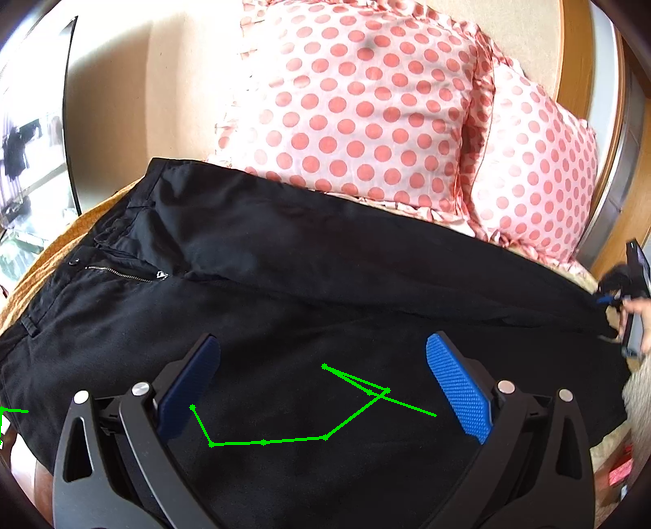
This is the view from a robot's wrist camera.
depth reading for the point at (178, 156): 0.521 meters
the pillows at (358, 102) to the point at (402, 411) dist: 0.415 meters
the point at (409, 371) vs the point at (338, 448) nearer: The point at (338, 448)
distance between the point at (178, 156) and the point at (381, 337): 0.636 meters
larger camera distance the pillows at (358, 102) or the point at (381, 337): The pillows at (358, 102)
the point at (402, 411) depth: 0.150 meters
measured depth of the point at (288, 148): 0.377 meters
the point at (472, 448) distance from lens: 0.125 meters
